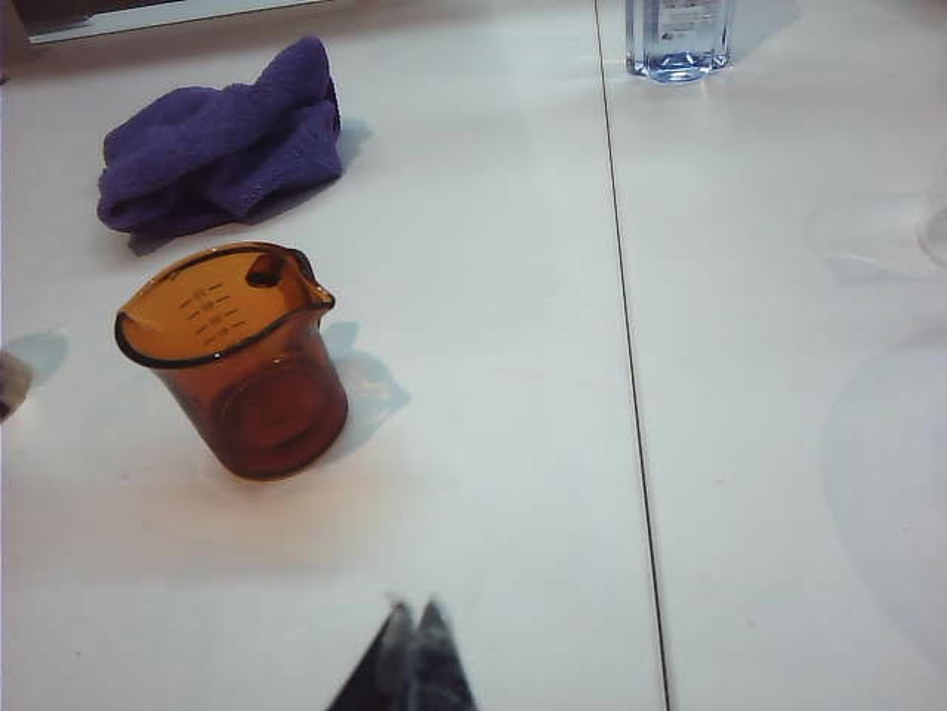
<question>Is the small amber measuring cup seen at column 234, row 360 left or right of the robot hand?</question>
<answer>Left.</answer>
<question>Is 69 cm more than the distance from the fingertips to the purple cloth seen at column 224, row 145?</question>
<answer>Yes.</answer>
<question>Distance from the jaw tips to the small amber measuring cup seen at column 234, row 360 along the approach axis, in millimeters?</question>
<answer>100 mm.</answer>
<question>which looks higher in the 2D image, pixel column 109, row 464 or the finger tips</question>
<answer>Pixel column 109, row 464.</answer>
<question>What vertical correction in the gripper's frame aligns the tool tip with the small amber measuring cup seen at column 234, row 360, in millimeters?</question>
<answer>Down by 21 mm.</answer>
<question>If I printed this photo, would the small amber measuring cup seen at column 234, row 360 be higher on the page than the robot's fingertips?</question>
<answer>Yes.</answer>
